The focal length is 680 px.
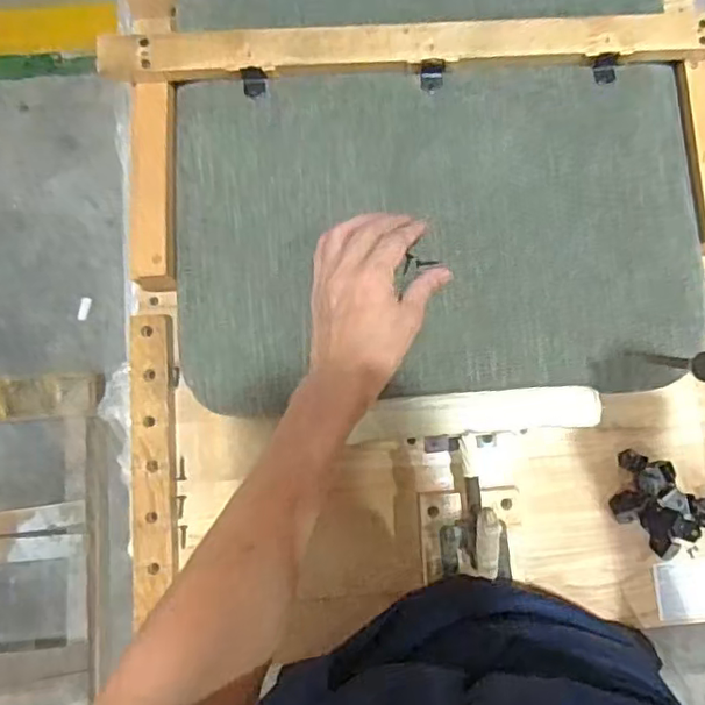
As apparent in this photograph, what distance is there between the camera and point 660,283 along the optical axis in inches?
21.43

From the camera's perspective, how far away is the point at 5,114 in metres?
1.456

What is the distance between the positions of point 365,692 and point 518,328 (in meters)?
0.307

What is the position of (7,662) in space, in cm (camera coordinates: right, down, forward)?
(-61.9, 56.2, 135.1)

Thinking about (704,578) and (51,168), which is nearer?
(704,578)

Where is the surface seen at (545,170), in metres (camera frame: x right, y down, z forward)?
(0.163, -0.154, 0.556)

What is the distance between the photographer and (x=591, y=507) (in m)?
0.591

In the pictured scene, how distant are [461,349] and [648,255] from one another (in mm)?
180

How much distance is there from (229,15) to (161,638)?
19.70 inches

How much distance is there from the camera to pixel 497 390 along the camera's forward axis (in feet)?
1.762

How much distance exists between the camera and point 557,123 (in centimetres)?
56.1

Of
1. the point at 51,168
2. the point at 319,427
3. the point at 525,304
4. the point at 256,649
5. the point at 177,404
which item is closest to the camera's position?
the point at 256,649

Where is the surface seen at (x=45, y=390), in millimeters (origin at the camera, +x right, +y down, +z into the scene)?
(-531, 63, 1277)

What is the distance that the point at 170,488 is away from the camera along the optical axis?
1.964 feet

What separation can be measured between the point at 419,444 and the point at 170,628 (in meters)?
0.295

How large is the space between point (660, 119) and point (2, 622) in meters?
1.372

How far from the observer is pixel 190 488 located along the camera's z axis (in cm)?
60.8

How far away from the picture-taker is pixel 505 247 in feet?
1.800

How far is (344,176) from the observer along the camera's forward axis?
0.562 metres

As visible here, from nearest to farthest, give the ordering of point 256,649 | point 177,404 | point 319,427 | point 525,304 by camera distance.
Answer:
point 256,649 < point 319,427 < point 525,304 < point 177,404

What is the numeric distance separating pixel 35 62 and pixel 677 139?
1.358 metres

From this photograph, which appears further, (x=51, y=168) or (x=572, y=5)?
(x=51, y=168)

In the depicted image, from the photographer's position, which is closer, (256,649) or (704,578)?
(256,649)
